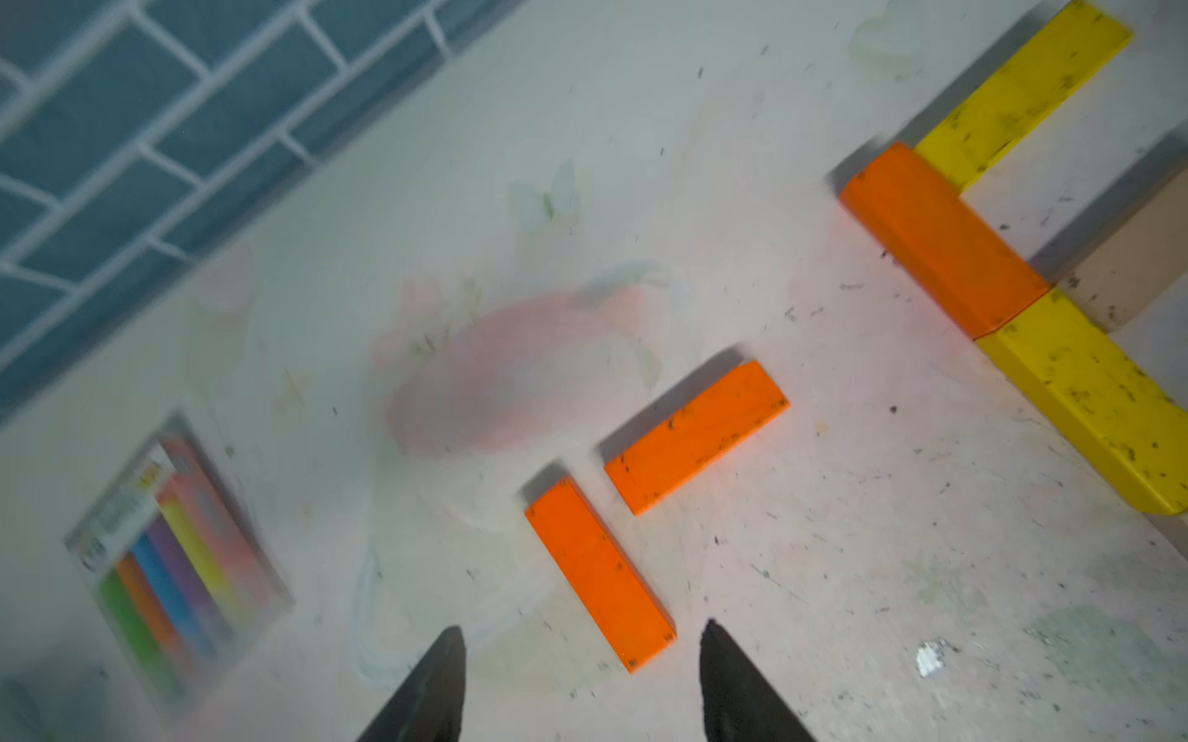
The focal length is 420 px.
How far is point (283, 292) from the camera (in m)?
0.282
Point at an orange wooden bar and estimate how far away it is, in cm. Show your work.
Position in the image: (744, 400)
Endpoints: (620, 492), (771, 380)
Span in the image = sqrt((771 - 620)^2 + (492 - 380)^2) = 188 px
True span ≈ 8.8 cm
Distance = focal length * true span / span in the image = 420 * 8.8 / 188 = 19.7 cm
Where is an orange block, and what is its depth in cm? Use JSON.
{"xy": [905, 202], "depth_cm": 18.9}
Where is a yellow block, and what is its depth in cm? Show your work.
Position in the image: (996, 132)
Endpoints: (1001, 67), (1046, 116)
Span in the image = sqrt((1046 - 1001)^2 + (116 - 67)^2) = 67 px
True span ≈ 2.8 cm
Distance = focal length * true span / span in the image = 420 * 2.8 / 67 = 17.6 cm
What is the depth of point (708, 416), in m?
0.201
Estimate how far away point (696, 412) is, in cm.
20.3
